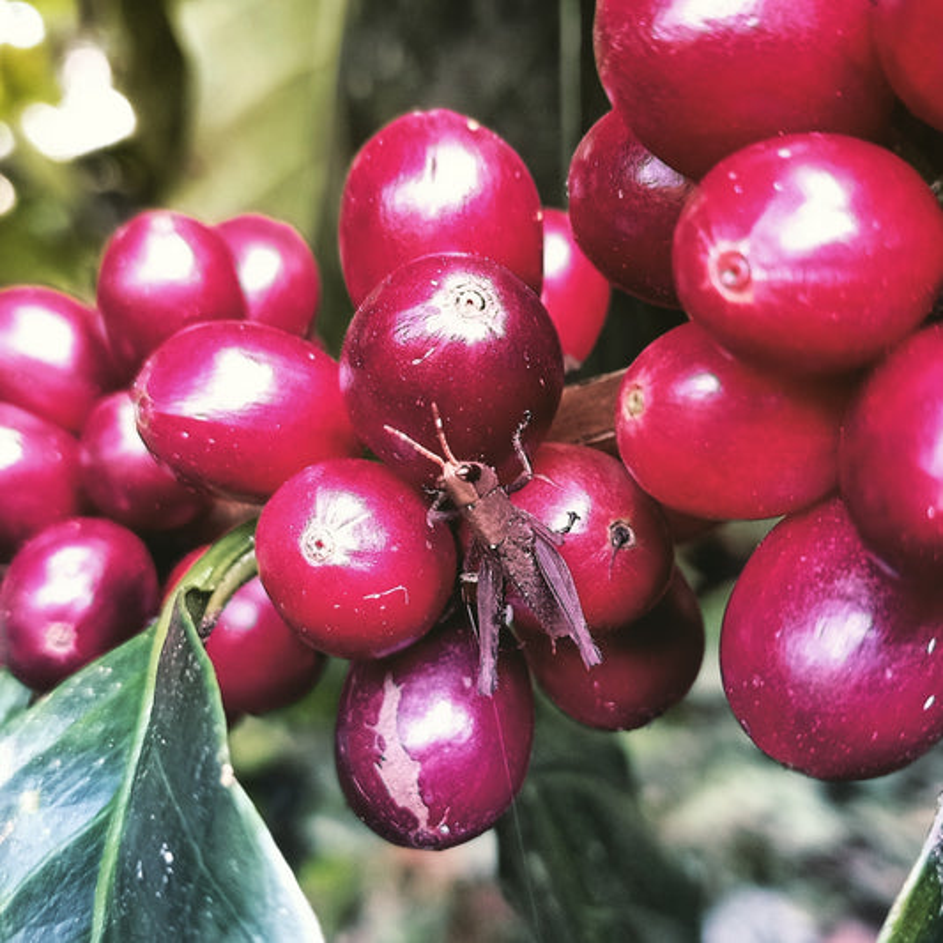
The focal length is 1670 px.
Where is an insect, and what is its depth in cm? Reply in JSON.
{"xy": [505, 552], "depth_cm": 10.1}
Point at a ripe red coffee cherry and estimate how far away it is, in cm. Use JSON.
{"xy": [434, 740], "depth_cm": 11.1}
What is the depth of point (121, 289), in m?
0.131
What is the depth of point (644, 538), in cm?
10.9
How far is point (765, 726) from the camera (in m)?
0.099
